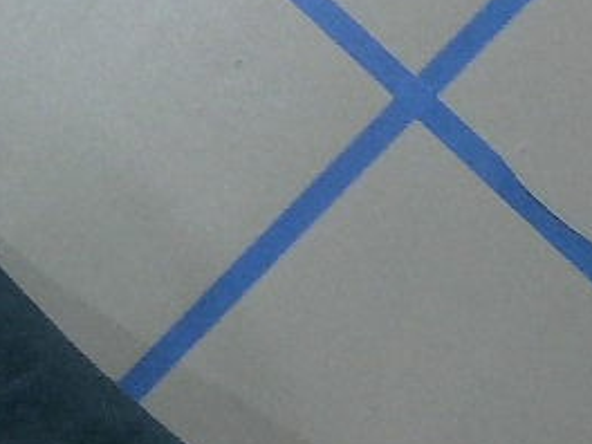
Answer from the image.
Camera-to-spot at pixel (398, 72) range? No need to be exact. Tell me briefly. It's 36 cm away.
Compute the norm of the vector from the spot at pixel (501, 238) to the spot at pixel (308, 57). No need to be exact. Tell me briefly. Approximately 9 cm.
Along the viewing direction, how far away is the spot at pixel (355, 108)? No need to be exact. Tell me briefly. I'd say 36 cm.
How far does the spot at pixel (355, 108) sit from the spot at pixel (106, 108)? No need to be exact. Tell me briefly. ~9 cm
